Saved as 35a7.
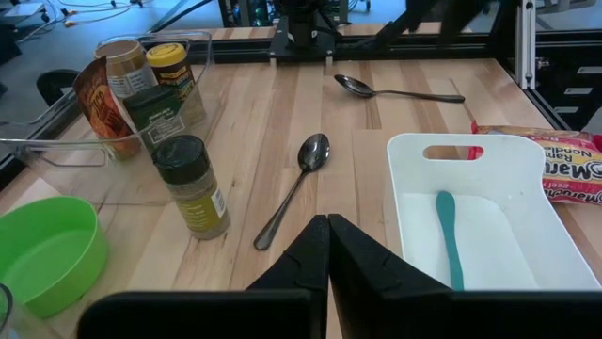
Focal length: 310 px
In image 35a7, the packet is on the right.
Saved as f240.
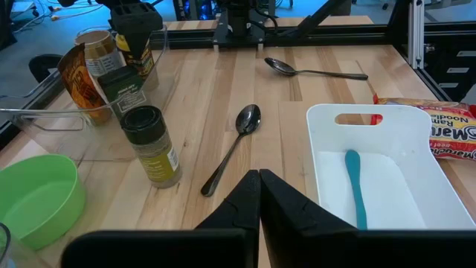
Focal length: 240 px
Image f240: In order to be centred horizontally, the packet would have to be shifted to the left.
